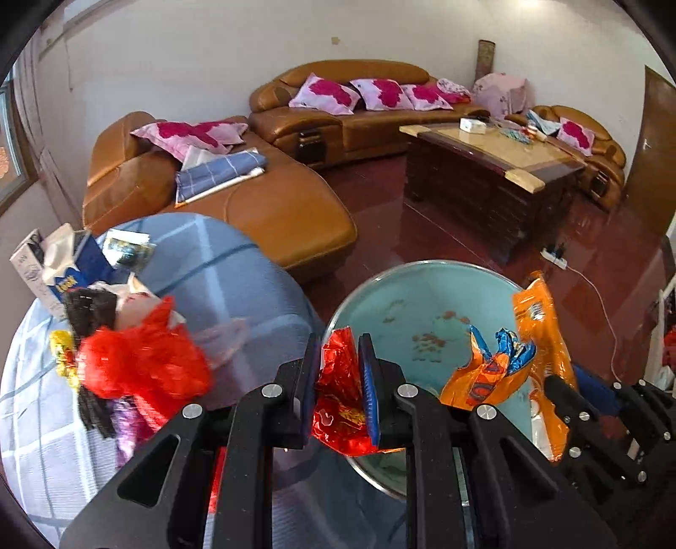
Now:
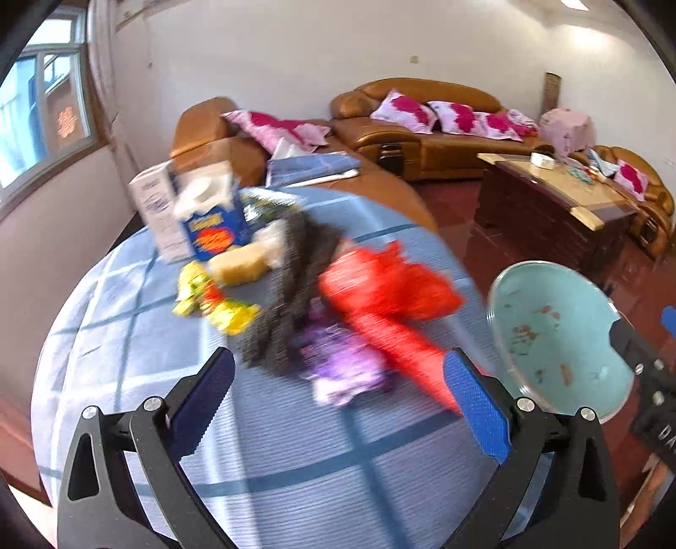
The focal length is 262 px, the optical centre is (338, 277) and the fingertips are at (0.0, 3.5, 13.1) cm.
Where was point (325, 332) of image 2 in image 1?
[119, 403]
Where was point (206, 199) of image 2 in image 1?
[59, 264]
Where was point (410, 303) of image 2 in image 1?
[150, 383]
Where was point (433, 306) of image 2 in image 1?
[176, 384]
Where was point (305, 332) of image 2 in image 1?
[108, 401]
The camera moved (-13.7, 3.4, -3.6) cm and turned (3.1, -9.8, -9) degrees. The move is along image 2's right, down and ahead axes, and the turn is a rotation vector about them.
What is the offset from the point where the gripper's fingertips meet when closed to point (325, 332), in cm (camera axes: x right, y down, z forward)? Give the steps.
In image 1: (119, 403)
Lens distortion: too large to triangulate
Depth ≈ 17.3 cm
Right of the camera = (x - centre x) · depth / focal length = (325 - 338) · 17.3 / 262 = -0.9 cm
Down from the camera = (y - centre y) · depth / focal length = (332 - 277) · 17.3 / 262 = 3.6 cm
Offset = (right, down, depth) - fingertips = (-0.9, 3.6, 17.3) - (0.0, 3.5, 13.1) = (-0.9, 0.1, 4.2) cm
Between the fingers? no
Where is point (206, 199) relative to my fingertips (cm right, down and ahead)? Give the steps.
In image 1: (59, 264)
Lens distortion: too large to triangulate
Depth ≈ 25.5 cm
Right of the camera ≈ -14.6 cm
Down from the camera ≈ -8.7 cm
Offset = (right, down, depth) - fingertips = (-14.6, -8.7, 25.5) - (0.0, 3.5, 13.1) = (-14.6, -12.2, 12.4) cm
Between the fingers? no
